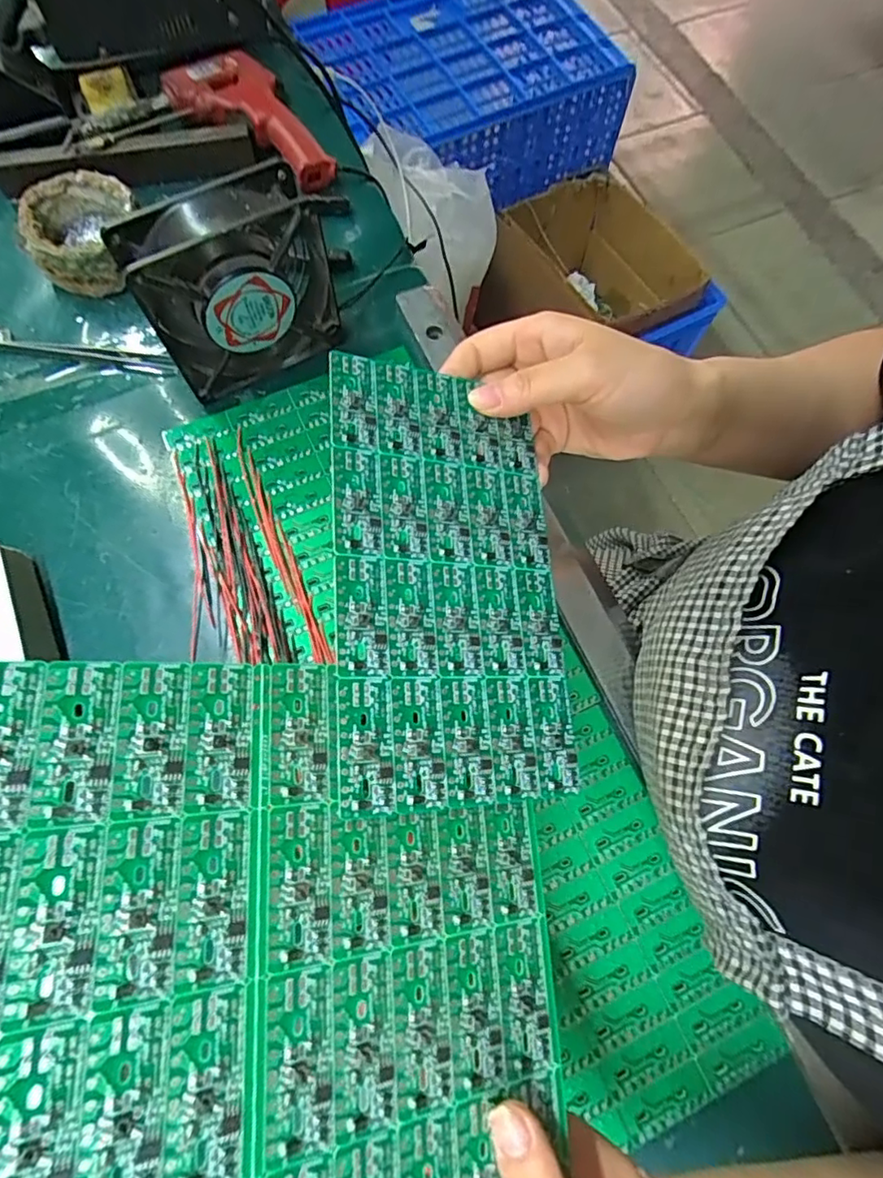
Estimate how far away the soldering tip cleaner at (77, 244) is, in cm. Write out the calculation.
Endpoints: (81, 170), (81, 297)
Physical size ≈ 10.0 cm
Size in pixels = 297 - 170 = 127 px
Focal length ≈ 570 px
Distance = focal length * physical size / size in pixels = 570 * 10.0 / 127 = 44.9 cm
